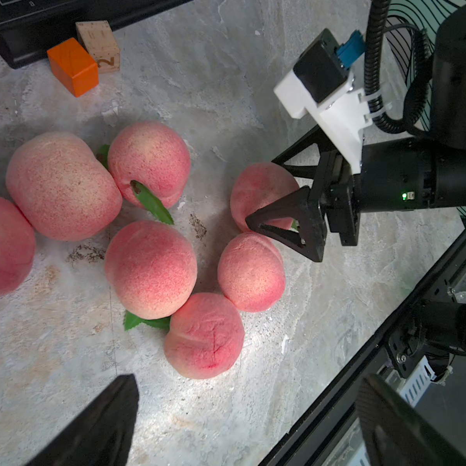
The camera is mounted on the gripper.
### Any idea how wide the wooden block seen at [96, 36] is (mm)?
Roughly 30 millimeters

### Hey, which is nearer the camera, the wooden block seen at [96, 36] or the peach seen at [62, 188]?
The peach

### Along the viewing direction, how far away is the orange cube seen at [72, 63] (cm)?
Roughly 24.5 centimeters

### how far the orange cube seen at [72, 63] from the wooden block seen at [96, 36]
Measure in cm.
Roughly 3.7 centimeters

